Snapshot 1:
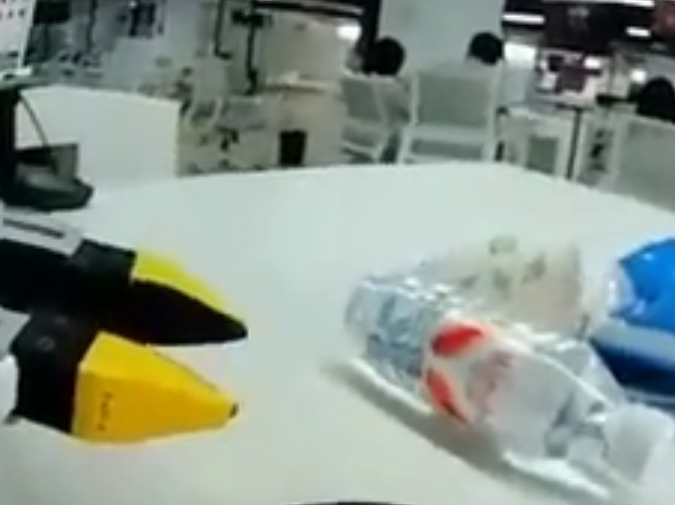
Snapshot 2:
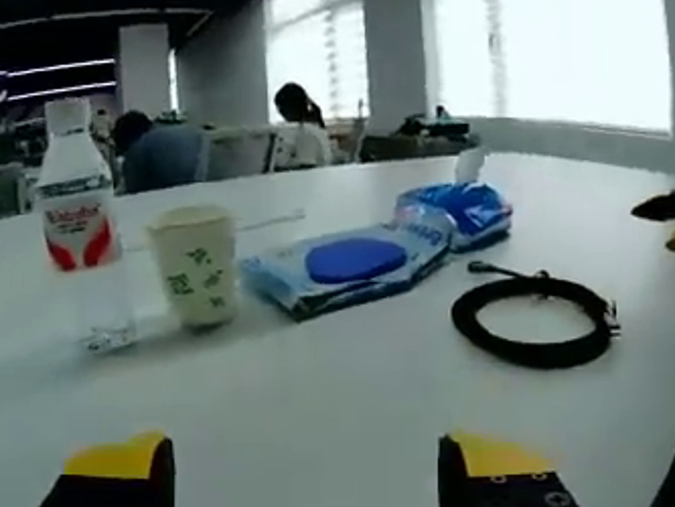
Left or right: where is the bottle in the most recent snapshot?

Left.

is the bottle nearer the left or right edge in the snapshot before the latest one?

Right.

